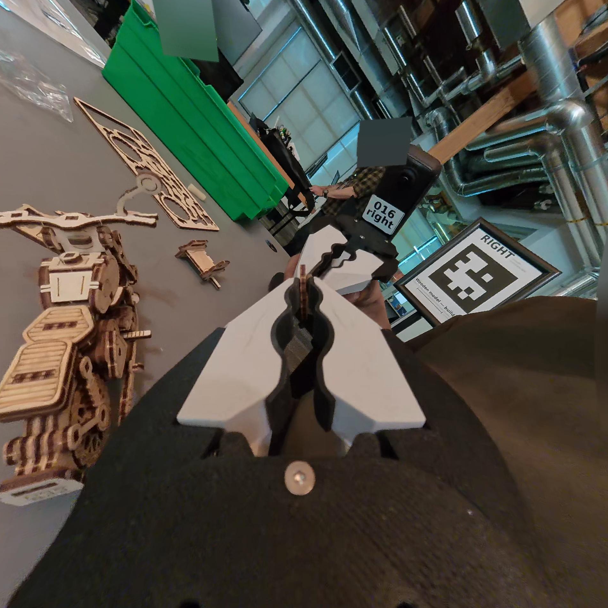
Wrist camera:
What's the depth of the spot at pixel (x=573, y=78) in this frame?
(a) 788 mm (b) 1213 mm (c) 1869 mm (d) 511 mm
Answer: c
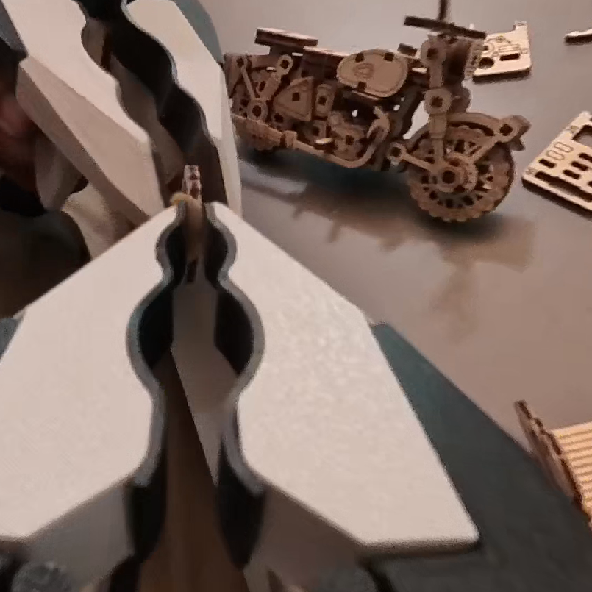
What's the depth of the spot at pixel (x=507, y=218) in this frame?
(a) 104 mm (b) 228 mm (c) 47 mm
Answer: b
